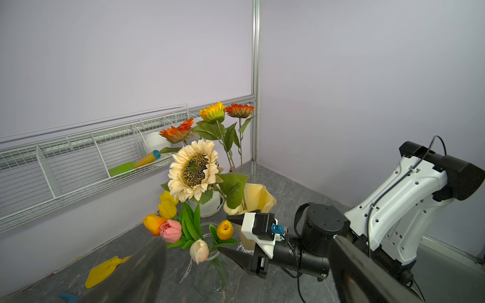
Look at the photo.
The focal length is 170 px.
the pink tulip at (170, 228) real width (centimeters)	3.8
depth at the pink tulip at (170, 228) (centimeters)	31.8
